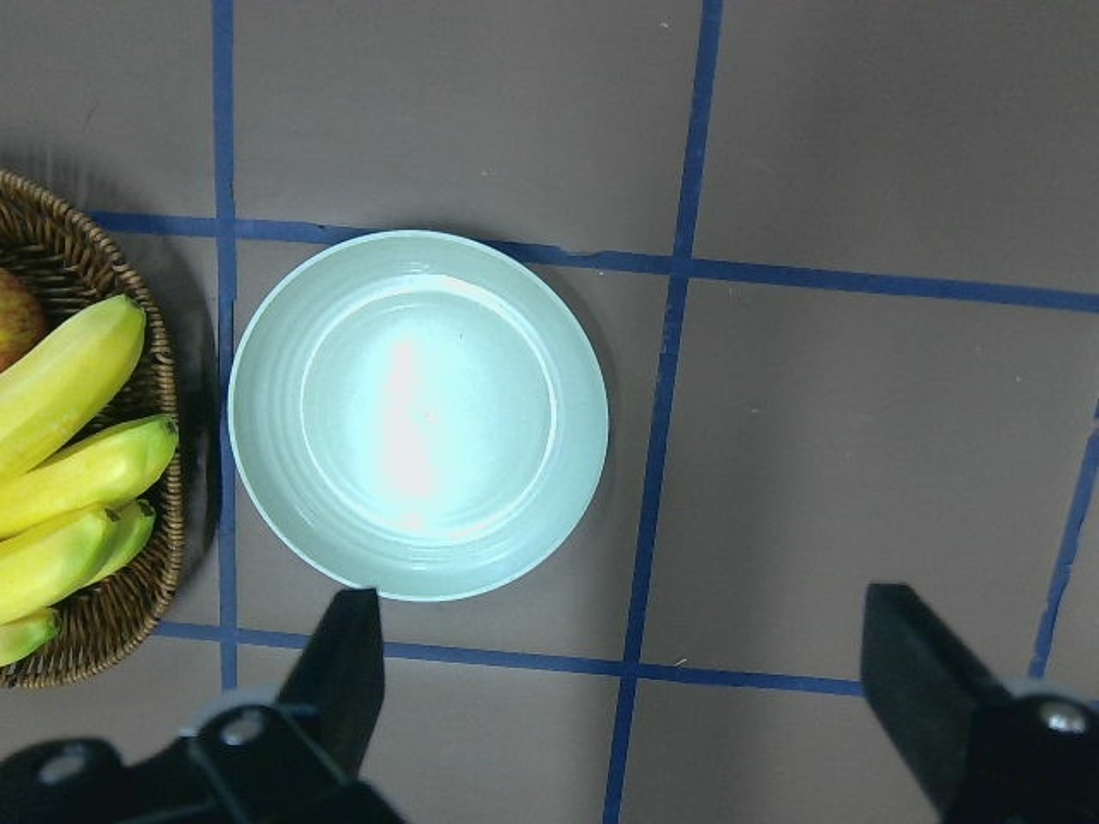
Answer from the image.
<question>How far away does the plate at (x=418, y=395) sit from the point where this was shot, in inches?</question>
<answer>17.0 inches</answer>
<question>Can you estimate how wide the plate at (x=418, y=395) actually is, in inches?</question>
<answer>7.7 inches</answer>
